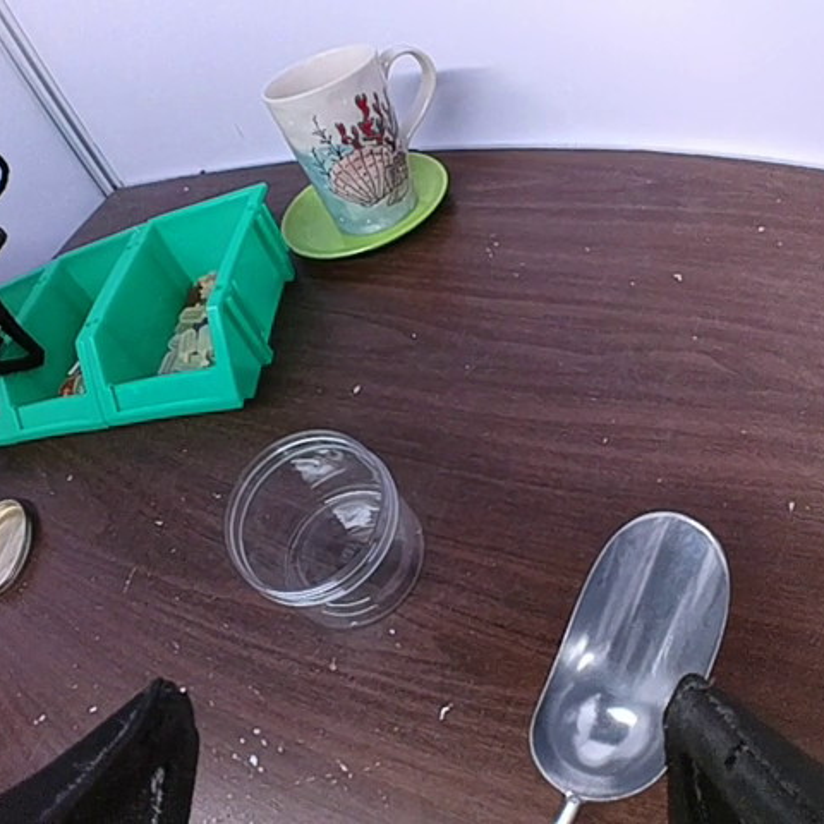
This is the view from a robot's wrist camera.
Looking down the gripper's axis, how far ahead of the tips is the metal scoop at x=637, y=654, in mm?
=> 80 mm in the pointing direction.
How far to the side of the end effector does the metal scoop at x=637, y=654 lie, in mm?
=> My estimate is 81 mm right.
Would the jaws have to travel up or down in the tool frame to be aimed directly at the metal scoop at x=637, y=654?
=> Move down.
